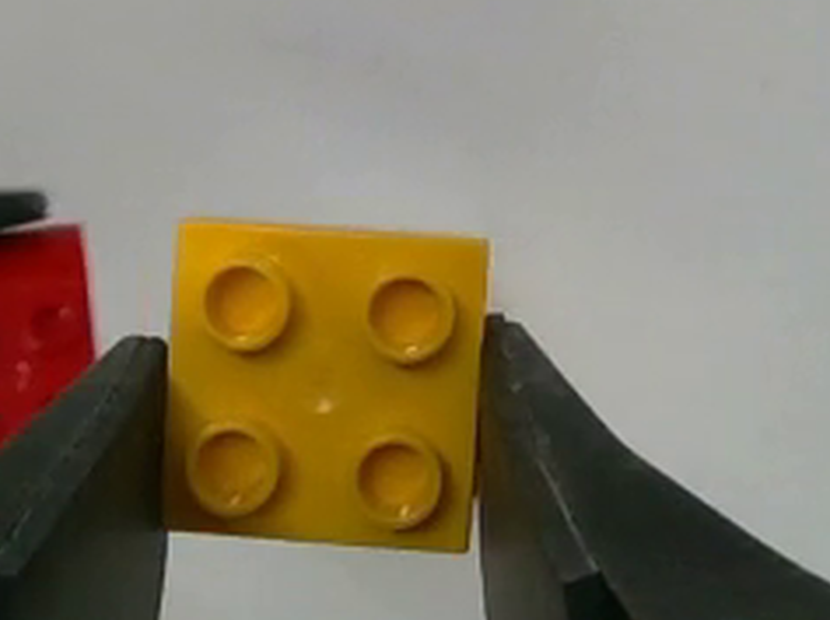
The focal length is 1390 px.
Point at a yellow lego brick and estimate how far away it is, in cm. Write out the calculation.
Location: (323, 341)
Edge pixels: (314, 542), (334, 227)
Size in the image = √((334 - 314)² + (542 - 227)²) = 316 px
Physical size ≈ 3.1 cm
Depth = focal length · physical size / size in the image = 1390 · 3.1 / 316 = 13.6 cm
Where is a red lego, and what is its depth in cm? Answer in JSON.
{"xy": [5, 327], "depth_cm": 24.5}
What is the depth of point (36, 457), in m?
0.11
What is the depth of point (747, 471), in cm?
45.2
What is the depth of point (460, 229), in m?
0.54
